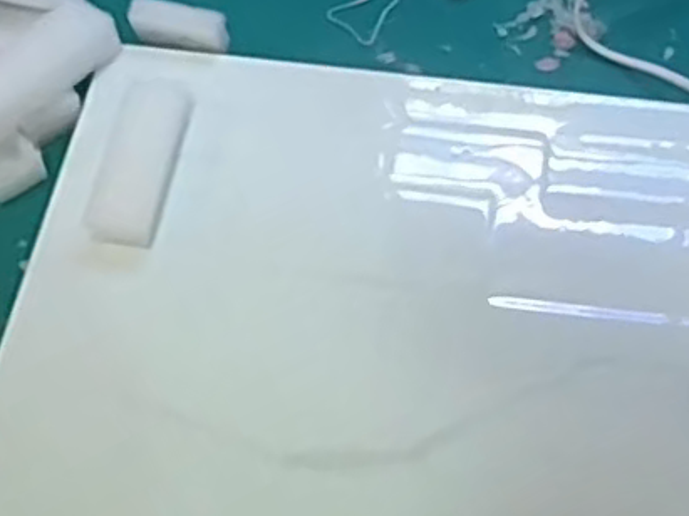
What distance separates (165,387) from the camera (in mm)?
453

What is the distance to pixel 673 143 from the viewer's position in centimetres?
48.4

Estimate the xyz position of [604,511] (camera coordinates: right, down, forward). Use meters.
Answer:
(0.118, 0.115, 0.427)

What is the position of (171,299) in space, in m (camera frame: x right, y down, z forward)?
(-0.080, 0.020, 0.469)

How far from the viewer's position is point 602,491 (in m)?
0.428

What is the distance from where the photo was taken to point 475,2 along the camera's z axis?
0.556 meters

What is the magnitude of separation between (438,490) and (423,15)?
0.274m

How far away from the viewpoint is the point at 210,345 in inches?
18.00

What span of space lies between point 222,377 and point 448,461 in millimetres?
111

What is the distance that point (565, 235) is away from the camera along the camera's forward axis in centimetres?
46.5

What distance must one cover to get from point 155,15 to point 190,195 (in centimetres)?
11.2

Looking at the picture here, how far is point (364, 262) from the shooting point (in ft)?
1.545

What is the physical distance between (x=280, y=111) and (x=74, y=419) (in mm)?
182

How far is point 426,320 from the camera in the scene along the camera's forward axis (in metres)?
0.457

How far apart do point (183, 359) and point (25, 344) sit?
0.074 m

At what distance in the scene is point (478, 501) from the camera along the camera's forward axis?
433 millimetres

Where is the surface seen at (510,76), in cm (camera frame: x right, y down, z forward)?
(9.4, -10.2, 53.3)
